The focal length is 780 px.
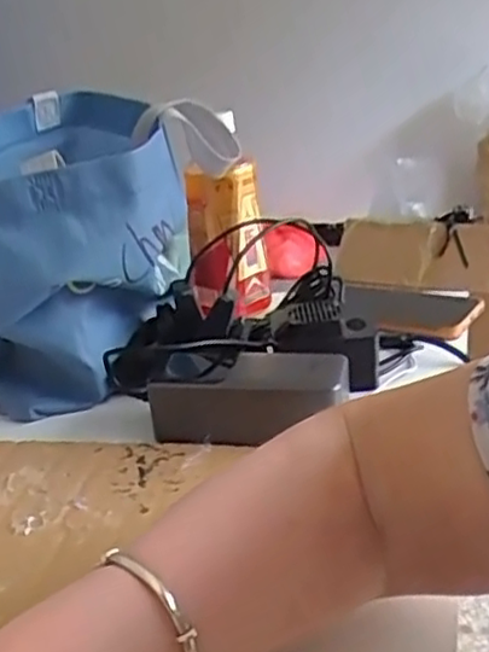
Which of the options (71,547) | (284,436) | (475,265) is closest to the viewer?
(284,436)

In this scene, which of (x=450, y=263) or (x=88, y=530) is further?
(x=450, y=263)

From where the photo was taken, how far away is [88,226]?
534 mm

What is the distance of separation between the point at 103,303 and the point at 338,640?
1.119 feet

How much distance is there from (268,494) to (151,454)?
22.0 centimetres

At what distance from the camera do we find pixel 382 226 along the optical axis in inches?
90.36

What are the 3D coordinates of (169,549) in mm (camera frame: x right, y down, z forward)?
(-29, 86, 290)

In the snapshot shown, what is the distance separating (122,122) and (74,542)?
1.331 feet

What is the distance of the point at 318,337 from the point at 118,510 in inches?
7.86

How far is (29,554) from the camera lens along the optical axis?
422 mm

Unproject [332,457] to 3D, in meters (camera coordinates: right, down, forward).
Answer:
(0.036, 0.054, 0.318)

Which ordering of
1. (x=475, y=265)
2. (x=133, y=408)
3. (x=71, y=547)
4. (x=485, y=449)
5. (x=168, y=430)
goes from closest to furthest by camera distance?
(x=485, y=449) → (x=71, y=547) → (x=168, y=430) → (x=133, y=408) → (x=475, y=265)

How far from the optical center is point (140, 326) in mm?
638

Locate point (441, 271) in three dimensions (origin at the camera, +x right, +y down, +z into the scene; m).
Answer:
(0.536, -0.147, 2.204)

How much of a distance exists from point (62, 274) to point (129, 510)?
0.175 meters

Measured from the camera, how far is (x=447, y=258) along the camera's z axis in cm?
222.1

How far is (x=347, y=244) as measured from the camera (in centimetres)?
226.8

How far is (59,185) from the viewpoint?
0.520 metres

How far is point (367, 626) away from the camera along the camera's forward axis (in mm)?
346

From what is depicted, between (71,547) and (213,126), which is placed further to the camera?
(213,126)

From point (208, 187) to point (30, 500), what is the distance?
0.352 metres

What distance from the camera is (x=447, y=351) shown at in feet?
2.054

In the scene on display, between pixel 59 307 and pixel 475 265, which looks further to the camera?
pixel 475 265
